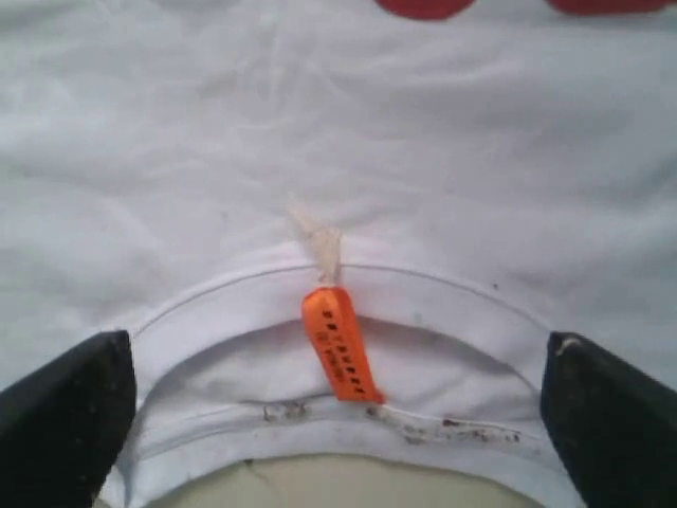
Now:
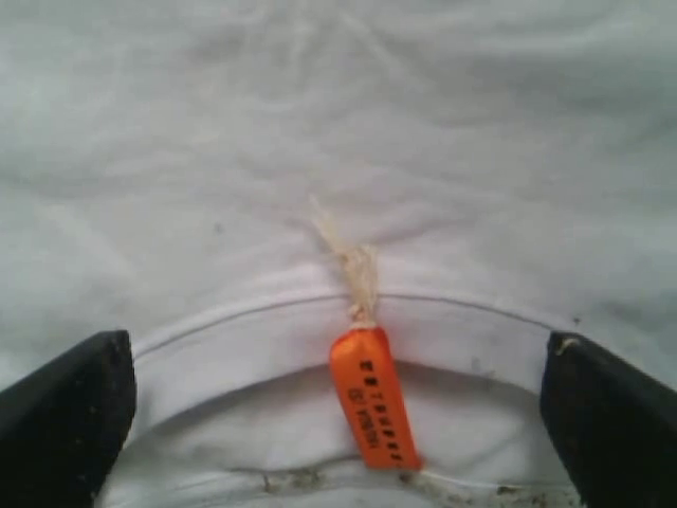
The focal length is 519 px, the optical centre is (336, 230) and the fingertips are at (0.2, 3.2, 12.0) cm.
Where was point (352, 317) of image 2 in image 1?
[319, 280]
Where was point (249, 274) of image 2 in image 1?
[246, 249]
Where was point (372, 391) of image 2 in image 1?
[334, 334]
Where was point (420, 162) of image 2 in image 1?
[368, 165]
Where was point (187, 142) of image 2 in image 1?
[198, 152]
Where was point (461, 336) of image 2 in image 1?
[406, 296]
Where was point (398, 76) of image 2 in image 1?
[348, 104]
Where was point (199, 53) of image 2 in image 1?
[204, 89]
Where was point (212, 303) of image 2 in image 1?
[220, 270]
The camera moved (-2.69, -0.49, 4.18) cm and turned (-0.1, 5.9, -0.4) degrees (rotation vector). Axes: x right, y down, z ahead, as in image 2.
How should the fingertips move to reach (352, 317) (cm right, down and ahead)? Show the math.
Same point in image 1: (319, 280)
Lens distortion: small
Corrected for the turn = (319, 280) rotated by (0.1, -5.9, 0.4) degrees = (265, 279)
Parallax in x = 265 − 352 = -87 px
Pixels from centre = 265 − 336 = -71 px
Depth = (focal length × move right − pixels from centre × move ahead) ÷ parallax = (519 × (-2.69) − (-71) × 4.18) ÷ (-87) = (-1396.11 − (-296.78)) ÷ (-87) = -1099.33 ÷ (-87) = 12.6 cm
Right of the camera = (x − centre x) × depth ÷ focal length = (352 − 336) × 12.6 ÷ 519 = 0.4 cm
Down from the camera = (y − centre y) × depth ÷ focal length = (317 − 230) × 12.6 ÷ 519 = 2.1 cm
From the fingertips = (right, down, depth) − fingertips = (0.4, 2.1, 12.6) − (0.2, 3.2, 12.0) = (0.2, -1.1, 0.6) cm
Would the fingertips close on that exact spot? maybe
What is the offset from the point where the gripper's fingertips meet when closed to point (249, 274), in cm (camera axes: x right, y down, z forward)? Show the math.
Same point in image 1: (246, 249)
Lens distortion: small
Corrected for the turn = (246, 249) rotated by (0.1, -5.9, 0.4) degrees = (190, 248)
Parallax in x = 190 − 249 = -59 px
Pixels from centre = 190 − 336 = -146 px
Depth = (focal length × move right − pixels from centre × move ahead) ÷ parallax = (519 × (-2.69) − (-146) × 4.18) ÷ (-59) = (-1396.11 − (-610.28)) ÷ (-59) = -785.83 ÷ (-59) = 13.3 cm
Right of the camera = (x − centre x) × depth ÷ focal length = (249 − 336) × 13.3 ÷ 519 = -2.2 cm
Down from the camera = (y − centre y) × depth ÷ focal length = (274 − 230) × 13.3 ÷ 519 = 1.1 cm
From the fingertips = (right, down, depth) − fingertips = (-2.2, 1.1, 13.3) − (0.2, 3.2, 12.0) = (-2.4, -2.1, 1.3) cm
Would the fingertips close on that exact spot? no
